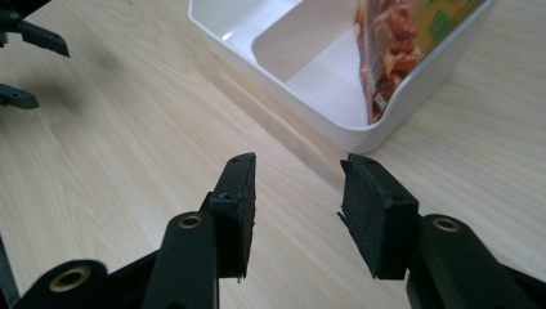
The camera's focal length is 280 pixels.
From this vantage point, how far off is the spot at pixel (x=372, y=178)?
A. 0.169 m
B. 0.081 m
B

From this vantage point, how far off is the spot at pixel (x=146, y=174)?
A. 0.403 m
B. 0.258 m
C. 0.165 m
B

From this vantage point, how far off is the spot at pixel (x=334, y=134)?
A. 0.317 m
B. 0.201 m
B

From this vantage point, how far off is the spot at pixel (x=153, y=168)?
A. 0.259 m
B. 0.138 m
A

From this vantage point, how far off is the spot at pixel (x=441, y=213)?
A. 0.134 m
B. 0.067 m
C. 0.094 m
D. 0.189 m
D

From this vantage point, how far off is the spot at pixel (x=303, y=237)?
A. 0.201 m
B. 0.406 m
A

